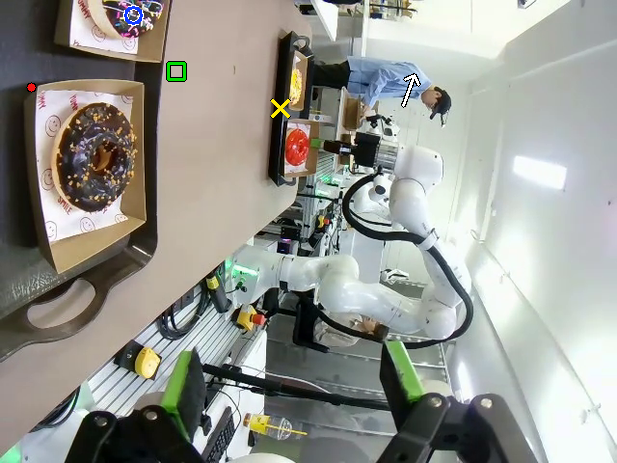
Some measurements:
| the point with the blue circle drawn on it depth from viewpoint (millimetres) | 235 |
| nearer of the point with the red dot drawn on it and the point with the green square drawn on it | point with the red dot drawn on it |
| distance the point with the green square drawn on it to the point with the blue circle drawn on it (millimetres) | 169 |
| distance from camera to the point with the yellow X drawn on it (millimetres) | 785 |
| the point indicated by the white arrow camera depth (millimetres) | 2213 |
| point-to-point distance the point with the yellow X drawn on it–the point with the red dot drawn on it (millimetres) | 640 |
